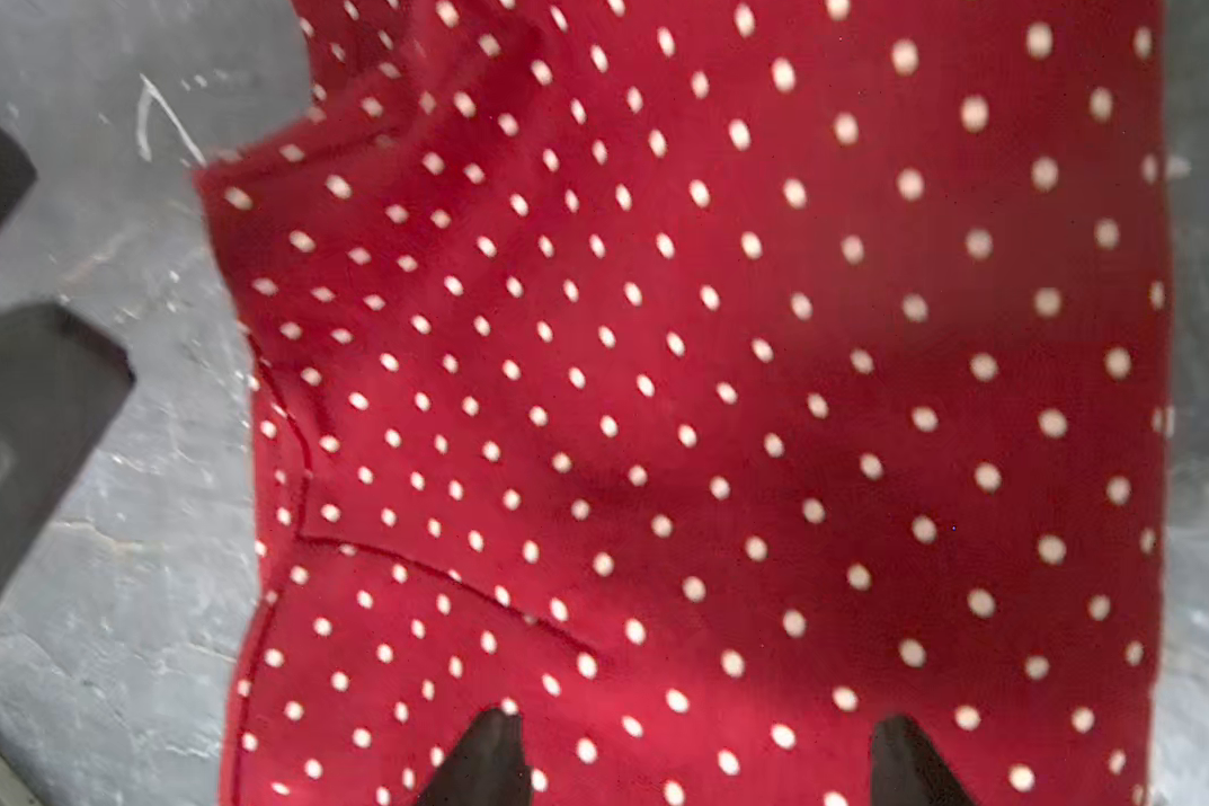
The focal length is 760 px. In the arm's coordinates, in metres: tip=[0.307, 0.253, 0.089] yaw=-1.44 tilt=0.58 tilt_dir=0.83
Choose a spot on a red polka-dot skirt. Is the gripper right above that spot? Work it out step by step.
Red polka-dot skirt: pixel (692, 250)
Where the gripper would land: (770, 657)
Offset right in the picture: about -0.017 m
Offset up in the picture: about 0.060 m
Picture right, in the arm's axes = (cos(yaw), sin(yaw)) = (cos(-1.44), sin(-1.44)) = (0.130, -0.991)
Picture up, in the arm's axes = (-sin(yaw), cos(yaw)) = (0.991, 0.130)
Move = offset right * picture right + offset up * picture up = -0.017 * (0.130, -0.991) + 0.060 * (0.991, 0.130) = (0.057, 0.025) m
New position = tip + move = (0.307, 0.253) + (0.057, 0.025) = (0.364, 0.278) m
Length of the move = sqrt(0.057^2 + 0.025^2) = 0.062 m
Lined up (within 0.02 m)? 0.062 >= 0.02, so no
